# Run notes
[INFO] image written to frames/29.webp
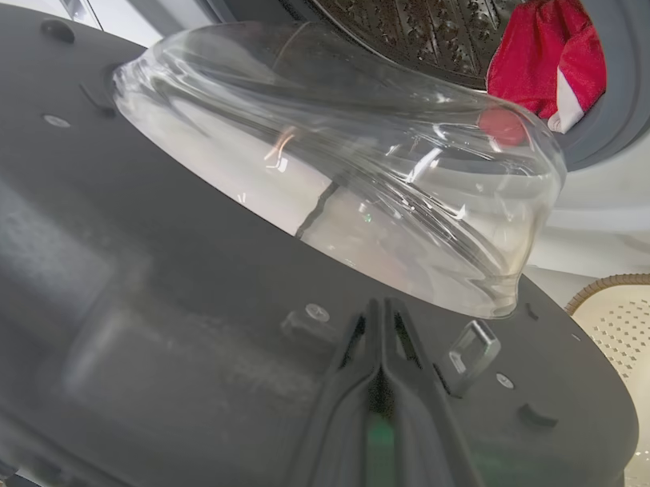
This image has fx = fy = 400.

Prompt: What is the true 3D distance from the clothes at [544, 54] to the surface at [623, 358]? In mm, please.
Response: 369

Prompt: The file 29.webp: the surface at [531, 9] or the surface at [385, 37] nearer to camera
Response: surface at [531, 9]

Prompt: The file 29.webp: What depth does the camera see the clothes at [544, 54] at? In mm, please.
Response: 321

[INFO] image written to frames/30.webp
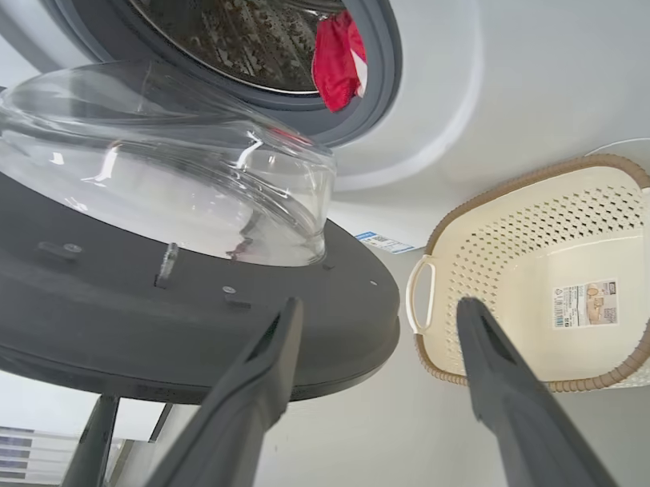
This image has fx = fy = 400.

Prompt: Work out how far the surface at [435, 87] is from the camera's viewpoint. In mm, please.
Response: 351

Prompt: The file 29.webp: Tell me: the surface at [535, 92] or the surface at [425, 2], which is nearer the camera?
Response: surface at [535, 92]

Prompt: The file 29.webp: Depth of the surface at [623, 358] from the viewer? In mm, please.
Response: 437

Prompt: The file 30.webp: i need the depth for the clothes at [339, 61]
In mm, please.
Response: 449

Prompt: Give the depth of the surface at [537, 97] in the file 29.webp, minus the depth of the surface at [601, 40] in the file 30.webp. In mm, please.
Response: 86

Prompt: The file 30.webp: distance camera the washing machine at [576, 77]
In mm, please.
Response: 279

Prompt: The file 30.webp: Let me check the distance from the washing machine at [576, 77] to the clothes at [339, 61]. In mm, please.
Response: 256

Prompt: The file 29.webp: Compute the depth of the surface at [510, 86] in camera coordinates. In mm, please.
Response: 348

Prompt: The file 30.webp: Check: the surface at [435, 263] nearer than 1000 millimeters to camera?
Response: yes

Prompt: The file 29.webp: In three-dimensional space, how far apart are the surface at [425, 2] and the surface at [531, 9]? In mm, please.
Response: 127

